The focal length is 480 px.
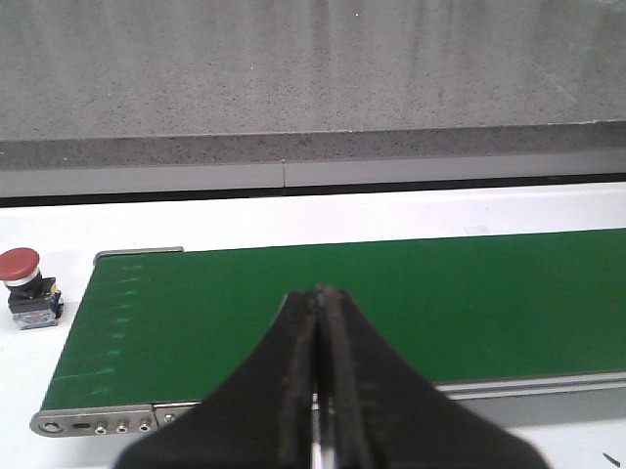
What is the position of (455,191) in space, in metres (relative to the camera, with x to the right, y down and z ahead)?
(0.186, -0.030, 0.634)

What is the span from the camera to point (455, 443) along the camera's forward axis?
0.054m

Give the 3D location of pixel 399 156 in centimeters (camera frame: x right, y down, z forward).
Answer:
(10.6, -7.1, 59.5)

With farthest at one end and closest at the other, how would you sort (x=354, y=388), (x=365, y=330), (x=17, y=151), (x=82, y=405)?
(x=17, y=151) → (x=82, y=405) → (x=365, y=330) → (x=354, y=388)

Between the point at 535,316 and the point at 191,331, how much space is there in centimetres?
27.2

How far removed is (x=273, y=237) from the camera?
56.2 centimetres

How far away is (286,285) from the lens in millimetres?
414

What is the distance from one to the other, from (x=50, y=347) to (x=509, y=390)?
1.282 feet

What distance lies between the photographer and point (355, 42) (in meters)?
0.784

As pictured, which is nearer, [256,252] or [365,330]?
[365,330]

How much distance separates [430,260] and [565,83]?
1.303ft

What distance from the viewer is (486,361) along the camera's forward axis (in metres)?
0.356

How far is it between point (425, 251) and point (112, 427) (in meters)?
0.289

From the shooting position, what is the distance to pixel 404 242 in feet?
1.496

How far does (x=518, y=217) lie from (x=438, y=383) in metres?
0.317

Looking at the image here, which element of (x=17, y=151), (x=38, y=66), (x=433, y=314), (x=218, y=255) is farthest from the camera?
(x=38, y=66)

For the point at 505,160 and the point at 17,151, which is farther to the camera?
the point at 505,160

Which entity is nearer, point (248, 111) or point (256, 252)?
point (256, 252)

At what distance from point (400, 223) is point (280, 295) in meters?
0.231

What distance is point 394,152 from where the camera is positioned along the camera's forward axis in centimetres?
59.1

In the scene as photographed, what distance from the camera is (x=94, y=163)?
0.570 meters

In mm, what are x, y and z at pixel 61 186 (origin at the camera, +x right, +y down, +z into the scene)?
(-308, -35, 593)

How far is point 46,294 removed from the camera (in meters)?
0.441
